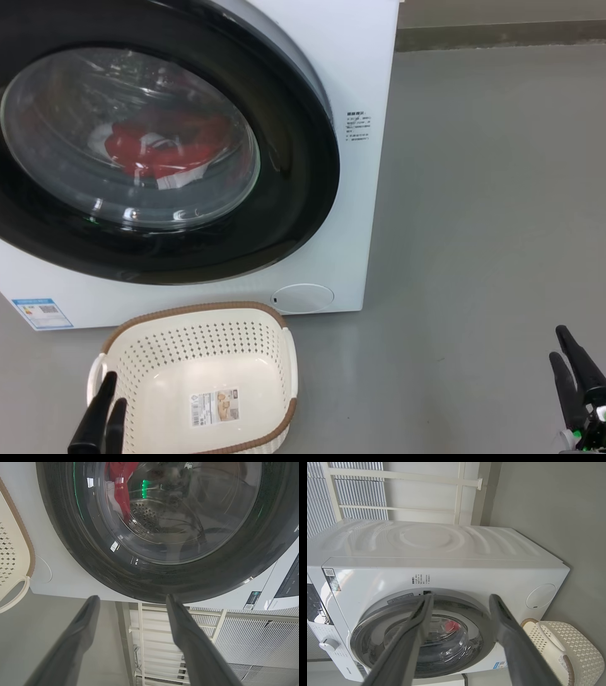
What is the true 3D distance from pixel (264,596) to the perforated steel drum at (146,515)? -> 363 mm.
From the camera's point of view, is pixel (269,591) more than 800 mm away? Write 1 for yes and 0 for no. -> 0
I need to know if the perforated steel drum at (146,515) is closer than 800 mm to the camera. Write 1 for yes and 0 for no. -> 1
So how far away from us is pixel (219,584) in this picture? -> 379 mm.
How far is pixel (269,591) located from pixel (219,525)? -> 226 mm.
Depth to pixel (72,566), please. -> 441 mm.
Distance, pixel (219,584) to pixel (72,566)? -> 369 mm.
